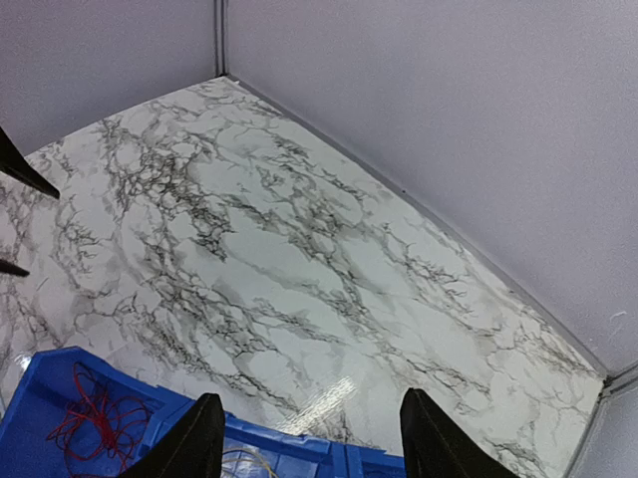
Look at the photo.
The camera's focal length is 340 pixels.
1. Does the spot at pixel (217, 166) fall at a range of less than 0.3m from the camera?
No
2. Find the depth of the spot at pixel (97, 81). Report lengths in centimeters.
~67.7cm
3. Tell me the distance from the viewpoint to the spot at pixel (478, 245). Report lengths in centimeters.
~54.1cm
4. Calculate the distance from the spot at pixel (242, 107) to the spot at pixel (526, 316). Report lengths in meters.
~0.720m
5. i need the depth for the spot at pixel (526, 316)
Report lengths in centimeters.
~45.7cm
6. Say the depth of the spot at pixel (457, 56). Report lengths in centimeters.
~41.7cm
